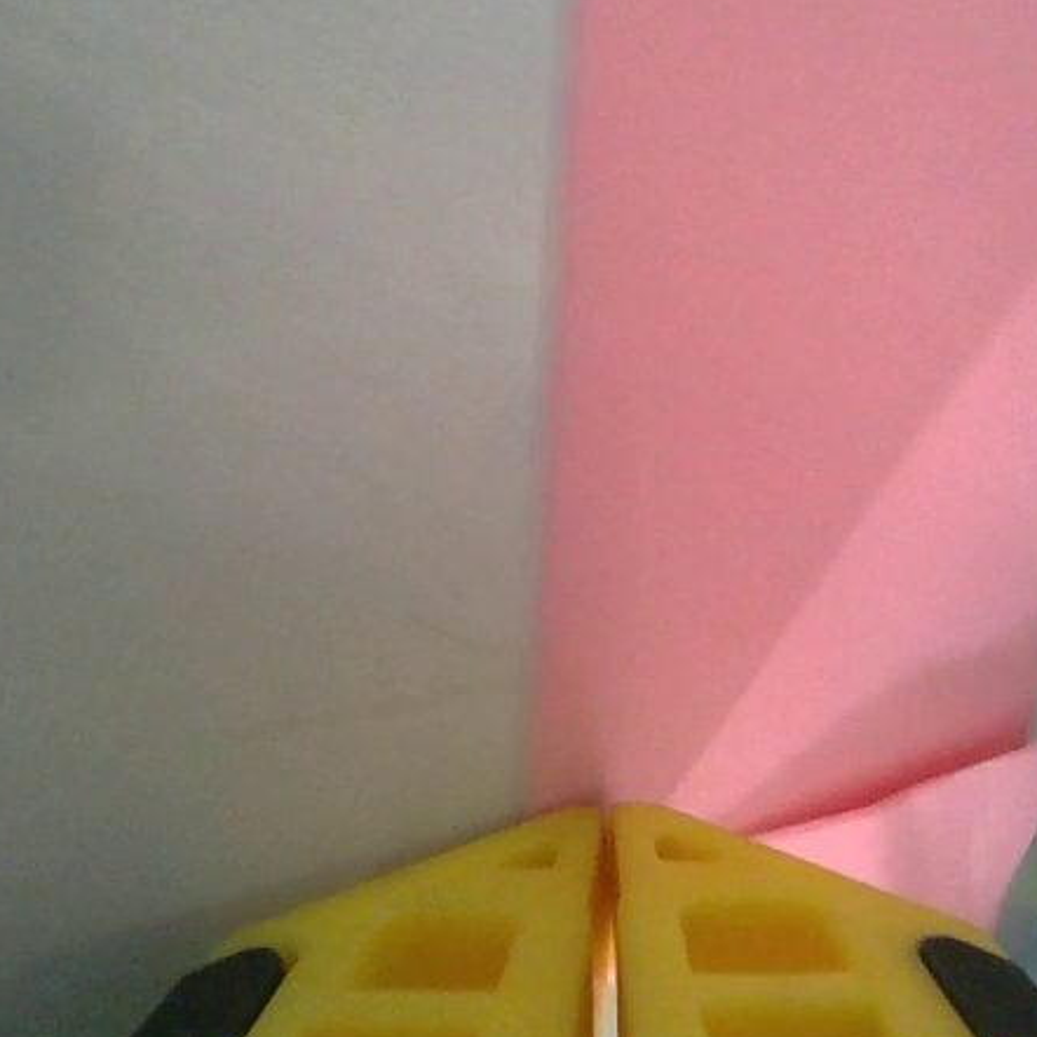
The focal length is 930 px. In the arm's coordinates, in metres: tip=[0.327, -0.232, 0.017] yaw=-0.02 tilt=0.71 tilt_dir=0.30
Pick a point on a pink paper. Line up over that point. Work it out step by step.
Pink paper: pixel (946, 845)
Going straight down, the gripper lands at: (596, 848)
Gap right in the picture ≈ 0.067 m
Gap up in the picture ≈ -0.029 m
Picture right, in the arm's axes = (cos(yaw), sin(yaw)) = (cos(-0.02), sin(-0.02)) = (1.000, -0.020)
Picture up, in the arm's axes = (-sin(yaw), cos(yaw)) = (0.020, 1.000)
Move = gap right × picture right + gap up × picture up = 0.067 × (1.000, -0.020) + (-0.029) × (0.020, 1.000) = (0.066, -0.030) m
Goal = tip + move = (0.327, -0.232) + (0.066, -0.030) = (0.393, -0.262) m
Distance to move = √(0.066² + (-0.030)²) = 0.072 m
Lined up before the move (within 0.02 m)? 0.072 ≥ 0.02, so no
